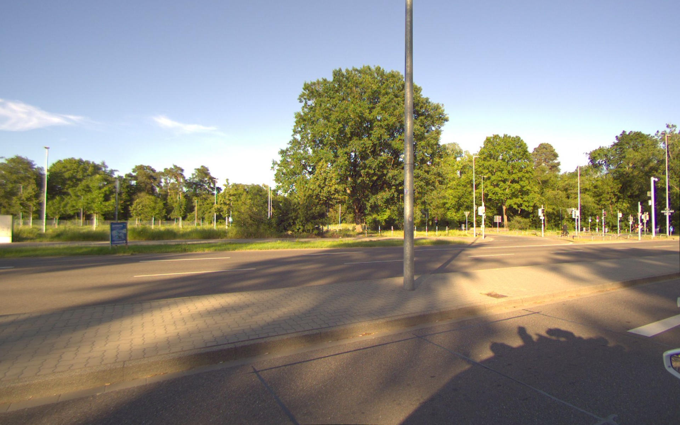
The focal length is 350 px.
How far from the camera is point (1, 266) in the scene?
9.21 metres

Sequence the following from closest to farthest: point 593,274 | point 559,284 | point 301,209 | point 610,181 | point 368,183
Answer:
point 559,284 → point 593,274 → point 301,209 → point 368,183 → point 610,181

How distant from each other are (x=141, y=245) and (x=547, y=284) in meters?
15.4

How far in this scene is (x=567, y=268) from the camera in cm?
922

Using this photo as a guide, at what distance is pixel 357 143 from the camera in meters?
37.2

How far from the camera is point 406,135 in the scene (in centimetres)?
653

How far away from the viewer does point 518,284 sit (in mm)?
6920

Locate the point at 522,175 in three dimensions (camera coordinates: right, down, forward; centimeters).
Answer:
(3908, -818, 7557)

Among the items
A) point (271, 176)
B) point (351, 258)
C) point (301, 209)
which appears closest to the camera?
point (351, 258)

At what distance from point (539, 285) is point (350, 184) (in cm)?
3557

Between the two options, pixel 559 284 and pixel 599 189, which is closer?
pixel 559 284

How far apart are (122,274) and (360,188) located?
120 feet

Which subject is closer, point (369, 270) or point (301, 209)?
point (369, 270)

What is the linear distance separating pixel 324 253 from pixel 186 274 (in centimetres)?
620

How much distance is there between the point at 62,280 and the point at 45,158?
121 ft

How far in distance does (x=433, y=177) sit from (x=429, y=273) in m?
34.8

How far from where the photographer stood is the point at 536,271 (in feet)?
28.6

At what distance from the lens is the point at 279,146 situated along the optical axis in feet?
151

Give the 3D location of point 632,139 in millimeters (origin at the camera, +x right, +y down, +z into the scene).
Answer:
(63203, -15999, 76161)

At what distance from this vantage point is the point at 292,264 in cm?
1012

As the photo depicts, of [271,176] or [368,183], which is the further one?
[368,183]

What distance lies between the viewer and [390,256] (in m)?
12.8

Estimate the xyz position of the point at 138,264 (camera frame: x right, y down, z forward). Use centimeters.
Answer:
(-578, 135, 987)
